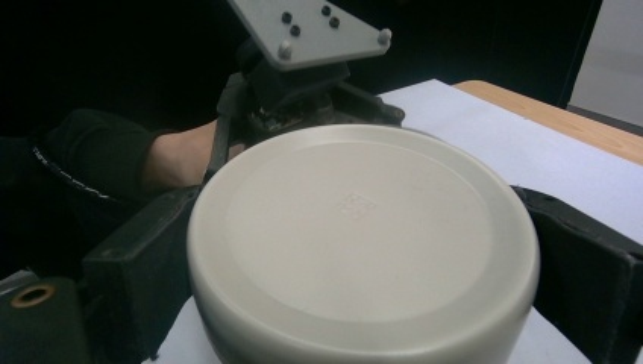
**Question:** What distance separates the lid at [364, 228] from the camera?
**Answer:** about 7.2cm

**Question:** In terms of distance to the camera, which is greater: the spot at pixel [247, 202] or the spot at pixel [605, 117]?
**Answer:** the spot at pixel [605, 117]

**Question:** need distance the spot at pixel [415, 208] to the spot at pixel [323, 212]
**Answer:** about 2.1cm

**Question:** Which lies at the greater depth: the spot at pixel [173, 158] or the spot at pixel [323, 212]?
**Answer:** the spot at pixel [173, 158]

